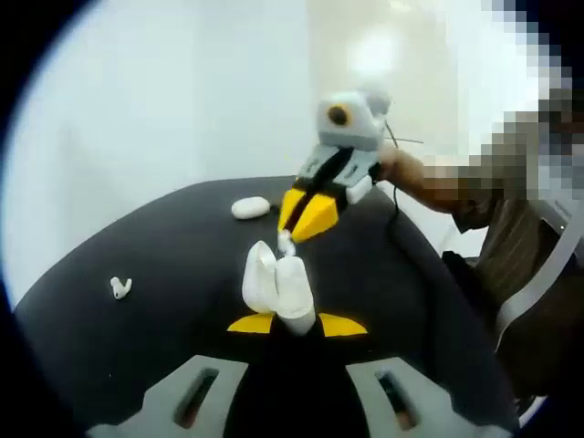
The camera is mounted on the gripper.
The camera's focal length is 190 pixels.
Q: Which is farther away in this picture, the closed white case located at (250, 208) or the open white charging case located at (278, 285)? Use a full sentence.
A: Of the closed white case located at (250, 208) and the open white charging case located at (278, 285), the one sitting further away is the closed white case.
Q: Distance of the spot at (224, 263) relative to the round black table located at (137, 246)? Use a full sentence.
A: The real-world distance between the round black table located at (137, 246) and the spot at (224, 263) is approximately 7 in.
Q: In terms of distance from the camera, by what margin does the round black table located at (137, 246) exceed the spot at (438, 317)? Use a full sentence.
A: Seen from the camera, the round black table located at (137, 246) lies further off than the spot at (438, 317) by about 5 in.
